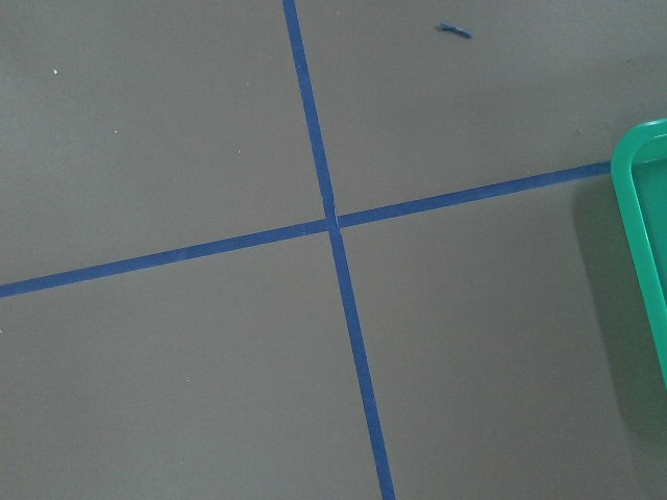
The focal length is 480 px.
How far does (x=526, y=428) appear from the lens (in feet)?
1.216

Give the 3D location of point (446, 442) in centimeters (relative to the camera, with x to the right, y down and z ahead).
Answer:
(8.6, 14.5, 37.2)

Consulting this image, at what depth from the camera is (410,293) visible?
38.3 cm

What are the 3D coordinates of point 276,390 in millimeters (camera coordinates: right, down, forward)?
(-45, 108, 381)

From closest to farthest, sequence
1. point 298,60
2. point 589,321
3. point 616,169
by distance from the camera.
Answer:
point 616,169 < point 589,321 < point 298,60

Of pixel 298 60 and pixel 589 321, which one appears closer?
pixel 589 321

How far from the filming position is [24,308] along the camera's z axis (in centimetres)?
39.4

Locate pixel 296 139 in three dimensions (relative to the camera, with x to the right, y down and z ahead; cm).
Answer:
(-3.1, -9.3, 39.7)

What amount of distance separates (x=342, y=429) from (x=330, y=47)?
309mm

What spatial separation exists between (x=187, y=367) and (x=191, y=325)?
3.3cm

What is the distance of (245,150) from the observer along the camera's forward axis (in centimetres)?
39.8

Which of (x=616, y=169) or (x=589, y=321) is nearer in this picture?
(x=616, y=169)

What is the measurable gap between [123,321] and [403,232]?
0.236 metres

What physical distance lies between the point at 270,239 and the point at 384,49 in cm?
18.2

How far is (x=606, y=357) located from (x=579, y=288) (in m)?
0.057

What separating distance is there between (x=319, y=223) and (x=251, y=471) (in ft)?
0.659

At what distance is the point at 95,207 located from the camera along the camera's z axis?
39.9 centimetres

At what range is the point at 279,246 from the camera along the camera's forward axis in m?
0.390

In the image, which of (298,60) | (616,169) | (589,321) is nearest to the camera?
(616,169)

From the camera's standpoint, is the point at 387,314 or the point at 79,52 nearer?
the point at 387,314

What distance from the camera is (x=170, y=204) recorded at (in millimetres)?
397

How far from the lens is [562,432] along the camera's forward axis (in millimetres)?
369

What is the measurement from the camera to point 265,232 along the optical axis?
1.285 feet
